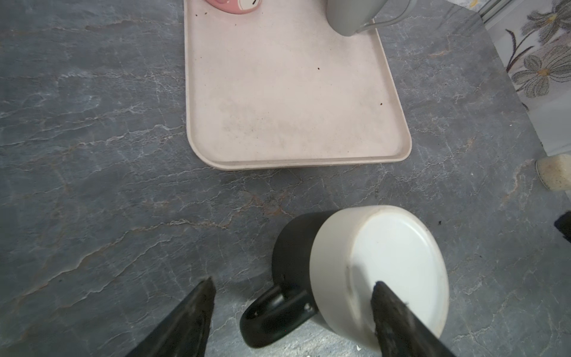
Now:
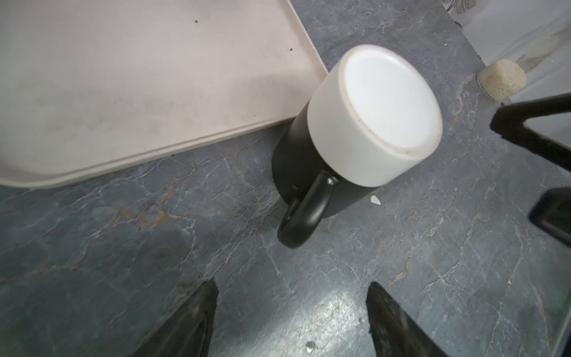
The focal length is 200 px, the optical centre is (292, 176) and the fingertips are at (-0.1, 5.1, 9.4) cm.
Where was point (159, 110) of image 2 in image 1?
[287, 131]
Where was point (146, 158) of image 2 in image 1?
[275, 166]
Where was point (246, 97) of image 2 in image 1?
[344, 135]
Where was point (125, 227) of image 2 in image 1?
[255, 210]
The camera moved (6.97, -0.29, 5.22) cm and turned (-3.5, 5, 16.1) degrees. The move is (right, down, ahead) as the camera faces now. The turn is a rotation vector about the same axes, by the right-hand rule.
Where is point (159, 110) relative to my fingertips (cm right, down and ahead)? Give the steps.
Match in image 1: (287, 131)
Lens distortion: small
With the camera's turn undone = (287, 131) rotated by (3.5, -5, -16.1) degrees = (255, 123)
Parallax in x = 255 - 159 = 96 px
Pixels from centre = 255 - 292 = -37 px
Depth = (focal length * move right - pixels from centre * move ahead) / parallax = (200 * 6.97 - (-37) * 5.22) / 96 = (1394 - (-193.14)) / 96 = 1587.14 / 96 = 16.5 cm
Right of the camera ≈ -11.0 cm
Down from the camera ≈ -5.1 cm
Offset = (right, down, depth) - fingertips = (-11.0, -5.1, 16.5) - (-0.1, 5.1, 9.4) = (-10.9, -10.2, 7.1) cm
If I closed now, would that point be between the fingertips? no
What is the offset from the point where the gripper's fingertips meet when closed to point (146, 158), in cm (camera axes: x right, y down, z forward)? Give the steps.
Match in image 1: (275, 166)
Lens distortion: small
With the camera's turn undone = (275, 166) rotated by (3.5, -5, -16.1) degrees = (253, 161)
Parallax in x = 253 - 146 = 107 px
Pixels from centre = 253 - 292 = -39 px
Depth = (focal length * move right - pixels from centre * move ahead) / parallax = (200 * 6.97 - (-39) * 5.22) / 107 = (1394 - (-203.58)) / 107 = 1597.58 / 107 = 14.9 cm
Right of the camera = (x - centre x) * depth / focal length = (146 - 292) * 14.9 / 200 = -10.9 cm
Down from the camera = (y - centre y) * depth / focal length = (158 - 176) * 14.9 / 200 = -1.3 cm
Offset = (right, down, depth) - fingertips = (-10.9, -1.3, 14.9) - (-0.1, 5.1, 9.4) = (-10.8, -6.4, 5.5) cm
If I closed now, would that point be between the fingertips? no
